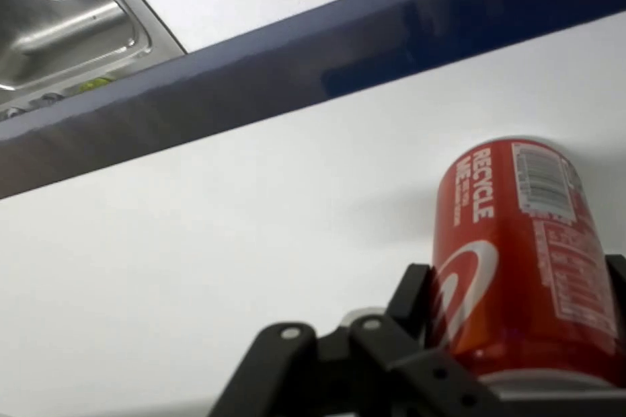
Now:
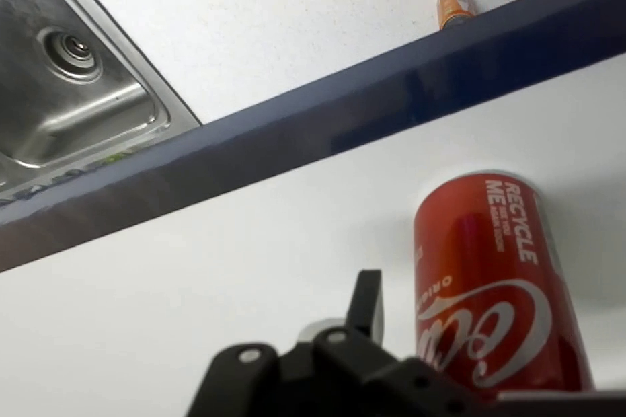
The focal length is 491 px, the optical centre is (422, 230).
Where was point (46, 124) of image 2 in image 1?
[20, 42]
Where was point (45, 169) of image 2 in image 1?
[20, 92]
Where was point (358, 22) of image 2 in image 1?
out of view
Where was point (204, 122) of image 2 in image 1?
[188, 49]
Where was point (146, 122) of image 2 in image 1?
[125, 45]
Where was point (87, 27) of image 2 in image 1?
out of view
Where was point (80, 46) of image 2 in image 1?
out of view
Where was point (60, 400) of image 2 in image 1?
[31, 342]
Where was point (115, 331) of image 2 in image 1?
[80, 280]
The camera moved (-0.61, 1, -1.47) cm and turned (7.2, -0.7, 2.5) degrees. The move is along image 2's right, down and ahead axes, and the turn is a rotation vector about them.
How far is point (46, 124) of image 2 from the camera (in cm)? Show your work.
Match in image 1: (20, 42)
Lens distortion: small
Without the rotation = (20, 42) rotated by (-7.2, 0.7, -2.5) degrees = (38, 128)
Parallax in x = 38 − 46 = -8 px, too small to triangulate
Estimated depth ≈ 101.5 cm
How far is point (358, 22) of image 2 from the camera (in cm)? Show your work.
Match in image 1: out of view, so can't triangulate
Estimated depth ≈ 79.9 cm
